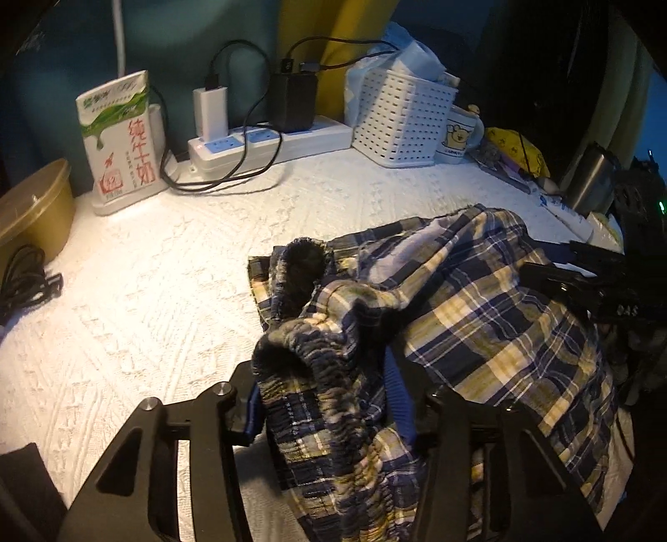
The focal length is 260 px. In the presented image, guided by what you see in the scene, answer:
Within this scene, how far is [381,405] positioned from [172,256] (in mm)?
155

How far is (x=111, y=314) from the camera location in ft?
0.375

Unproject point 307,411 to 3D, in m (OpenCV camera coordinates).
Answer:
(-0.008, 0.046, 0.078)

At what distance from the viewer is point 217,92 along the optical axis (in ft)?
0.599

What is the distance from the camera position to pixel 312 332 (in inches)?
3.01

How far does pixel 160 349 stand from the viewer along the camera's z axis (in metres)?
0.112

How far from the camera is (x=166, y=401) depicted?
9.6cm

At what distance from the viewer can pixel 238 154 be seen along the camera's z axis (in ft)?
0.678

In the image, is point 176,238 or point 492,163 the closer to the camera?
point 176,238

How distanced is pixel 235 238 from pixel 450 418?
0.163m

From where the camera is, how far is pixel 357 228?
19.5 centimetres

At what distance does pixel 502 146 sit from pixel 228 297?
1.656ft

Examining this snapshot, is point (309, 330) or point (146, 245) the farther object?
point (146, 245)

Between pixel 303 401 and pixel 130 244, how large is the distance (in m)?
0.172

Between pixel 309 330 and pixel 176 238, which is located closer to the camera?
pixel 309 330

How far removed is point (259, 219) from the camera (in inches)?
7.30

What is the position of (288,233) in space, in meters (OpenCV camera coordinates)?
(-0.030, -0.031, 0.181)

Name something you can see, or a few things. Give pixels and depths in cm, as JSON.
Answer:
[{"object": "white textured cloth-covered table", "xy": [159, 292], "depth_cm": 13.2}, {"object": "gathered elastic waistband", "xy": [334, 375], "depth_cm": 7.5}]
